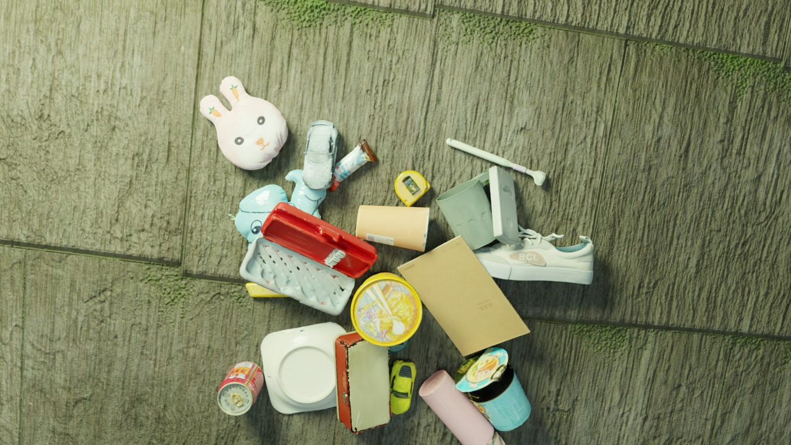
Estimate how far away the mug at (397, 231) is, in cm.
99.3
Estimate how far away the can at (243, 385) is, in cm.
100.4
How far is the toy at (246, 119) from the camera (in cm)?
96.9
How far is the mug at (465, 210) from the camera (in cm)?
99.8
